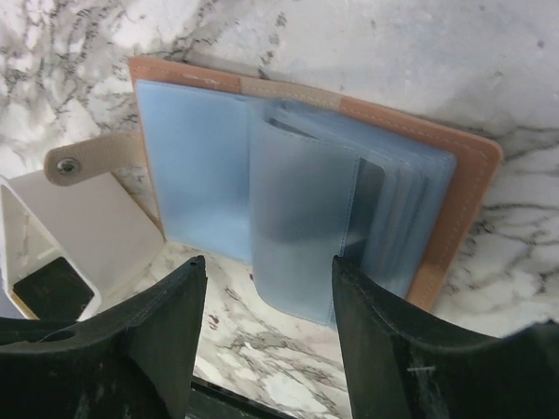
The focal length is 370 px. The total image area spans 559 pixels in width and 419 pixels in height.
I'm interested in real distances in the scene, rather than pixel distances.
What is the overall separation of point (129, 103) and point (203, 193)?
0.253 ft

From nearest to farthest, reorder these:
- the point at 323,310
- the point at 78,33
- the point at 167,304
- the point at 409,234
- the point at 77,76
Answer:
the point at 167,304
the point at 409,234
the point at 323,310
the point at 78,33
the point at 77,76

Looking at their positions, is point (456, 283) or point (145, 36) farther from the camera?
point (145, 36)

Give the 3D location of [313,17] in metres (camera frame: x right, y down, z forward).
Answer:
(0.012, -0.069, 0.131)

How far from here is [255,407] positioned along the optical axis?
1.080 feet

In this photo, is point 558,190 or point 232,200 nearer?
point 558,190

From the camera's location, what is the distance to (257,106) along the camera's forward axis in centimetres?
14.9

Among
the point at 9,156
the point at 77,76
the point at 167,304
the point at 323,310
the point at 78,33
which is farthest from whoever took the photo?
the point at 9,156

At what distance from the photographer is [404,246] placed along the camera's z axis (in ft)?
0.44

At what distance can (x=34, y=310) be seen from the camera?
392mm

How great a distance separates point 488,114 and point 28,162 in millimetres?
378

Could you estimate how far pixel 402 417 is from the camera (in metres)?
0.06

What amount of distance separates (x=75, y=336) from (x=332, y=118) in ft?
0.35

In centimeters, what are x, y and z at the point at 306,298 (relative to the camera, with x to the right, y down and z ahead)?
(1.3, 4.1, 16.9)

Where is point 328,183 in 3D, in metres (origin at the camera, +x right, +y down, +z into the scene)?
(0.017, -0.009, 0.130)

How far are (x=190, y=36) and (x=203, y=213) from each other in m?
0.09

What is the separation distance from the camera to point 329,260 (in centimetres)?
14.9

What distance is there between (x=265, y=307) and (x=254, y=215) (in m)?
0.10

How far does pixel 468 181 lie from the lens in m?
0.12

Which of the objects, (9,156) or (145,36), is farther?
(9,156)

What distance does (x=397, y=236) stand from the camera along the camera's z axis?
0.13 metres

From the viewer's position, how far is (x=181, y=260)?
0.880 ft

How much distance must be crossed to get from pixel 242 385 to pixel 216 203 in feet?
0.66
